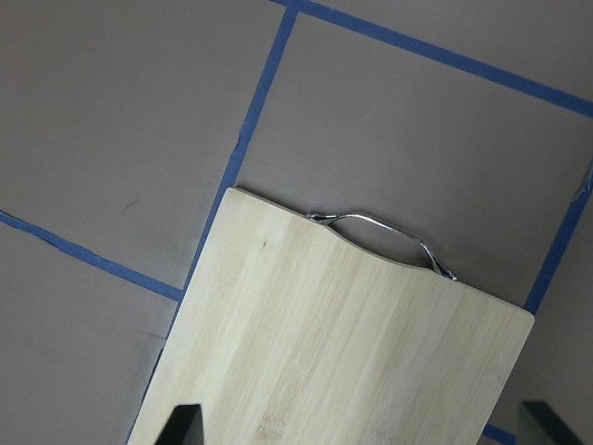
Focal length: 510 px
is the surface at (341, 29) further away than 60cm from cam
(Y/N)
N
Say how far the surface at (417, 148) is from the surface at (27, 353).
That's roughly 36.0cm.
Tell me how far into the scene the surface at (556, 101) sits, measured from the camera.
About 34.8cm.
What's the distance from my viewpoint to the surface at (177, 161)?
It's roughly 40.3cm from the lens.
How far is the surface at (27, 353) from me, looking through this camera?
I'd estimate 43.9cm.
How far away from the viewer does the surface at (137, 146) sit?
About 40.8cm from the camera.
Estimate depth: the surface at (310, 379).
The surface at (310, 379) sits about 38.4cm away.
